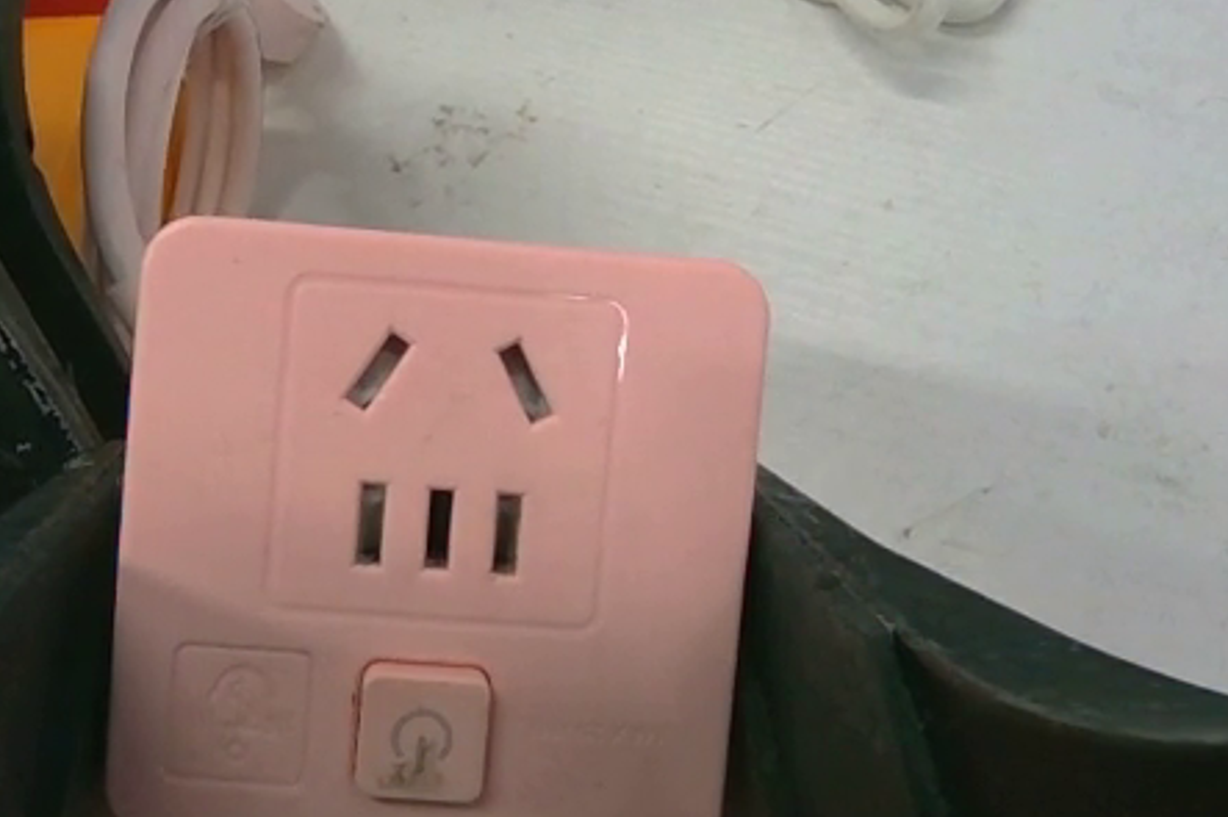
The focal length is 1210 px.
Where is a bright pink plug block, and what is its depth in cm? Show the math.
Pixel: (431, 544)
Edge pixels: (122, 524), (741, 575)
Apparent span = √((741 − 122)² + (575 − 524)²) = 621 px
Real span ≈ 5.5 cm
Distance = focal length × real span ÷ apparent span = 1210 × 5.5 ÷ 621 = 10.7 cm
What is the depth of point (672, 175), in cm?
28.4
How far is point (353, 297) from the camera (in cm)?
10.6
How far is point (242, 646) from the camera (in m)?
0.105
